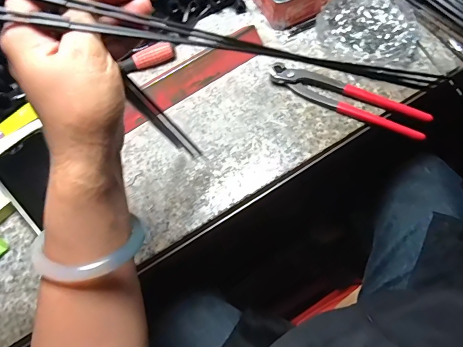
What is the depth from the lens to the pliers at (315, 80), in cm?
44.5
